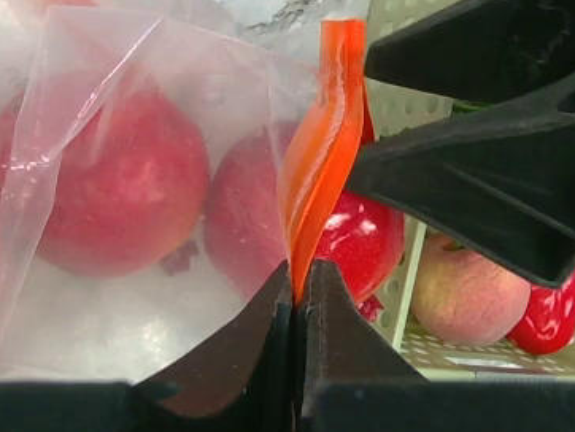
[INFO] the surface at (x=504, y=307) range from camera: 13.6 in.
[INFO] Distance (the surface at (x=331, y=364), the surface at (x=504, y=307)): 11.3 in.
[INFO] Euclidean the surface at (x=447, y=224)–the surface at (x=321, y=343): 4.6 in.
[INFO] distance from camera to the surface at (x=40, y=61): 9.3 in.
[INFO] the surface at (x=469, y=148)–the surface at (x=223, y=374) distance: 4.8 in.
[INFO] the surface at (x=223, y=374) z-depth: 3.2 in.
